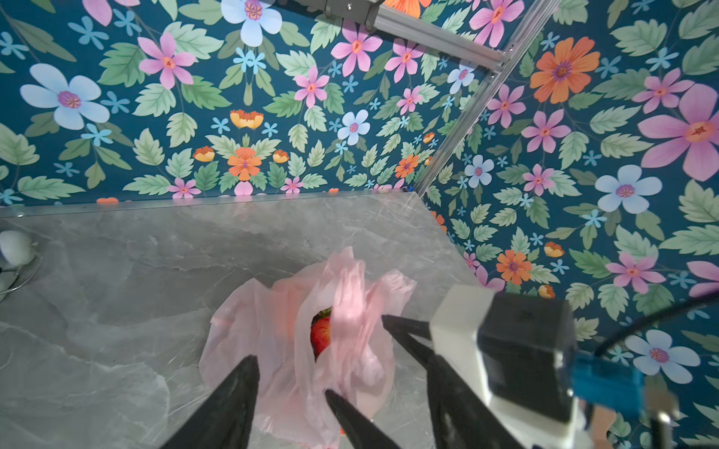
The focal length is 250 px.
Operator: Which one is more distant from the lens: the spot at (107,338) or the spot at (419,83)?
Robot: the spot at (419,83)
Operator: The spot at (573,255) closer than the spot at (226,123)?
Robot: no
Operator: Guess how far the spot at (97,223) is from the lens.
Robot: 17.6 in
Operator: What distance separates the spot at (460,107) from the camera?
Robot: 27.8 in
Operator: Could you estimate how far the spot at (119,141) is from the camera?
Robot: 17.1 in
